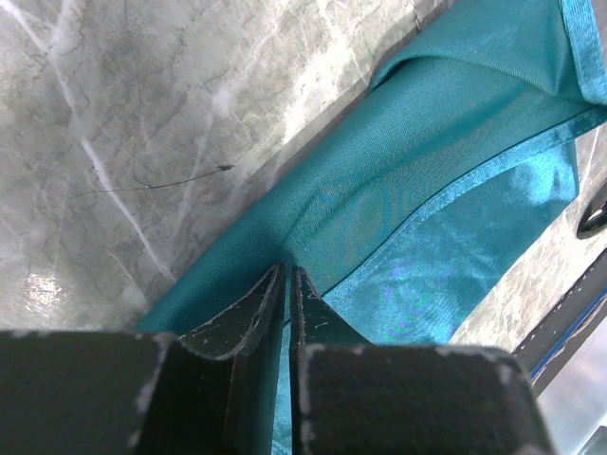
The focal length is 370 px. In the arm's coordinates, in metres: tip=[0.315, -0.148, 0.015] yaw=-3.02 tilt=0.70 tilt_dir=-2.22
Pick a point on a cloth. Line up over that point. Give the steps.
Cloth: at (415, 204)
Going straight down, the gripper lands at: (280, 267)
Offset right in the image ≈ 0.065 m
Offset up in the image ≈ 0.020 m
Image right, in the arm's axes = (cos(yaw), sin(yaw)) = (cos(-3.02), sin(-3.02)) = (-0.993, -0.121)
Image up, in the arm's axes = (-sin(yaw), cos(yaw)) = (0.121, -0.993)
Move = offset right * image right + offset up * image up = 0.065 * (-0.993, -0.121) + 0.020 * (0.121, -0.993) = (-0.062, -0.028) m
New position = tip + move = (0.315, -0.148) + (-0.062, -0.028) = (0.253, -0.176) m
Distance to move = sqrt((-0.062)^2 + (-0.028)^2) = 0.068 m
Already lined up (within 0.02 m)? 0.068 >= 0.02, so no
